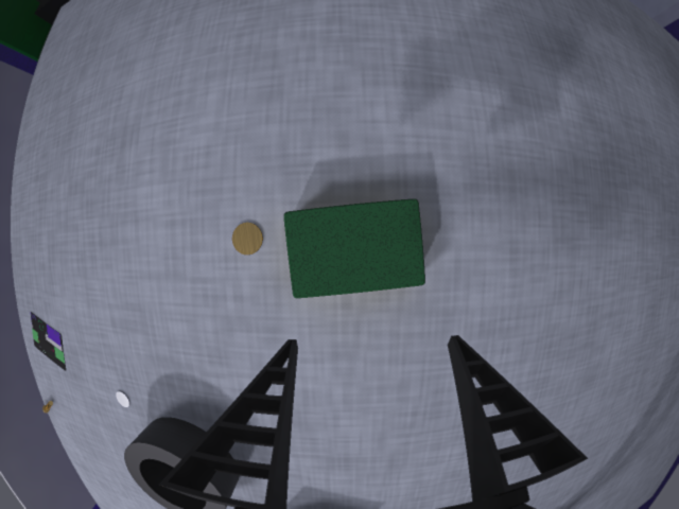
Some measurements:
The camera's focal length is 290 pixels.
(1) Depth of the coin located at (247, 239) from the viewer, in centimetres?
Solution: 20.8 centimetres
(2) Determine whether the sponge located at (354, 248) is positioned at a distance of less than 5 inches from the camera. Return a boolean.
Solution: False
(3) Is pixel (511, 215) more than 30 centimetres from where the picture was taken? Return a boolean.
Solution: False
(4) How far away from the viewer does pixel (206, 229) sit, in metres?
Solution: 0.210 metres
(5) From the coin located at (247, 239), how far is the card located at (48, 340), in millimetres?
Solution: 332 millimetres
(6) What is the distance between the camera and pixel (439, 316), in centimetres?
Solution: 21.1 centimetres
